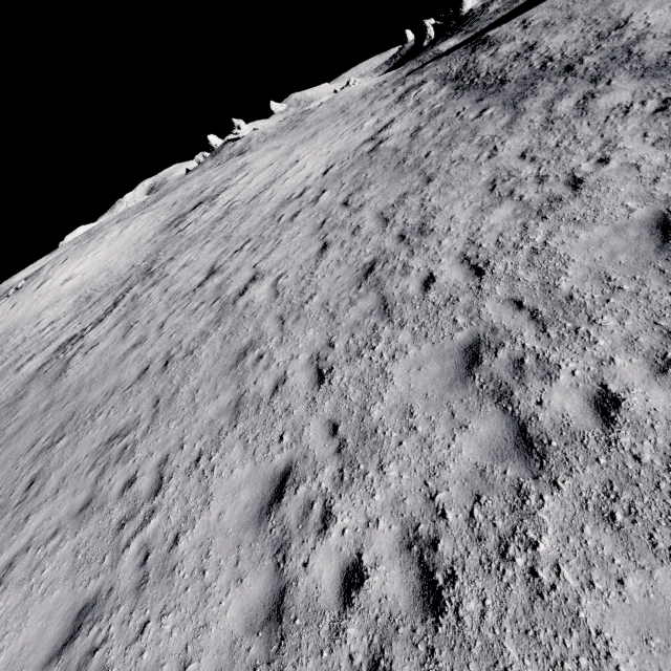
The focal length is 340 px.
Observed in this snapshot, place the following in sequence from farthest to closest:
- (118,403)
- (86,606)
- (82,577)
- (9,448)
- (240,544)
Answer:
(9,448), (118,403), (82,577), (86,606), (240,544)

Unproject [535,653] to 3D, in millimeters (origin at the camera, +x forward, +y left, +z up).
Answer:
(3330, -1982, -3158)

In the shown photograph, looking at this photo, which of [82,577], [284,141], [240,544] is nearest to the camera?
[240,544]

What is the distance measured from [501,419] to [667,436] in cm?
179

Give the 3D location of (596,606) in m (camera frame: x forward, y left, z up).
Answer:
(3.36, -2.61, -2.72)

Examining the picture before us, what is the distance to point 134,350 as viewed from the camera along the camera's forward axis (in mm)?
12125

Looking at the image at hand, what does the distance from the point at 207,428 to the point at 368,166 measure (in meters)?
12.3

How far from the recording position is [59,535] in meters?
7.45

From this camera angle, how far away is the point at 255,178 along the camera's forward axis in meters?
22.3

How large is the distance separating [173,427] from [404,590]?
21.0ft

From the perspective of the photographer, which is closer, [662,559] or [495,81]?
[662,559]

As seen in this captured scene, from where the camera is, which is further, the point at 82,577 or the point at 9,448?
the point at 9,448

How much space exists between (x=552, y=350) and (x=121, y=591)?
8345mm

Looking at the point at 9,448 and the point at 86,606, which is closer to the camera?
the point at 86,606

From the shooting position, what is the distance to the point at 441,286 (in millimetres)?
7457

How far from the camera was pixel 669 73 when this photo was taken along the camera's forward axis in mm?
9055

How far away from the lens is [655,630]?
3.10 metres

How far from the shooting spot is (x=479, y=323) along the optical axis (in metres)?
6.34

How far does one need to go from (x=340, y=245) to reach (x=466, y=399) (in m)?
6.88

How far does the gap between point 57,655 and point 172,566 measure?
7.47ft

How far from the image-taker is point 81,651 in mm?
5418

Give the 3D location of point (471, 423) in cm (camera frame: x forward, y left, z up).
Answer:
(516, -209, -135)

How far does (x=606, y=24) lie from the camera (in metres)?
13.2
